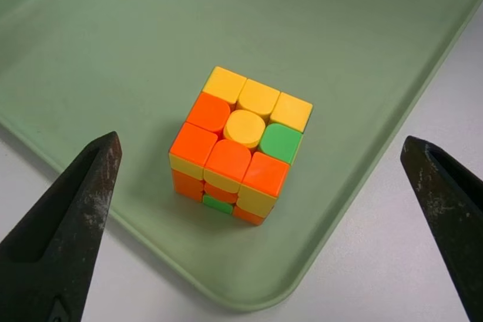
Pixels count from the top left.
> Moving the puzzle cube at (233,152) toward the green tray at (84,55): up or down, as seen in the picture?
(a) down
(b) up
b
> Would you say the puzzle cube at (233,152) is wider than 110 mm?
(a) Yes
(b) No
b
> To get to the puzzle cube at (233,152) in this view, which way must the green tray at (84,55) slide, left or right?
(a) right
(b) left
a
